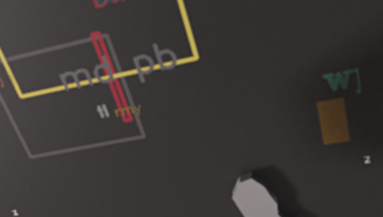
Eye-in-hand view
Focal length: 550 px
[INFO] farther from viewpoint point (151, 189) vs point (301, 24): Point (151, 189)
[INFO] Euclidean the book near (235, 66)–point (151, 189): 35 millimetres
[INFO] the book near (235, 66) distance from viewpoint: 103 millimetres
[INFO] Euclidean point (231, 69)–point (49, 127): 40 millimetres
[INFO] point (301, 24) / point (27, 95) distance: 55 millimetres
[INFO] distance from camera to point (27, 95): 110 millimetres
